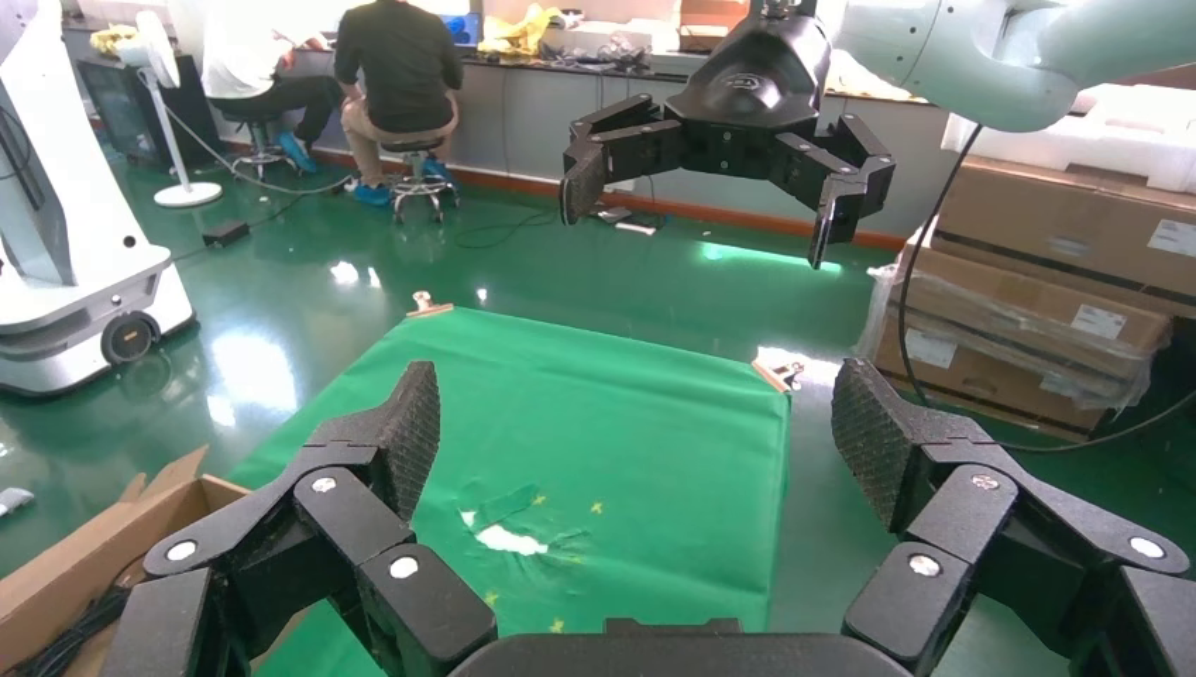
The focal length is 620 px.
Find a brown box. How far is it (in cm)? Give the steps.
Position in the image: (1085, 232)
Opposite edges: (1062, 285), (1089, 175)
Size in the image = √((1089 − 1062)² + (285 − 175)²) = 113 px
Physical size ≈ 29.3 cm
Distance = focal length × physical size / size in the image = 620 × 29.3 / 113 = 160.8 cm
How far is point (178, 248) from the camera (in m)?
3.00
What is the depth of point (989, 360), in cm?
186.4
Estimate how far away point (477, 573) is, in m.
0.58
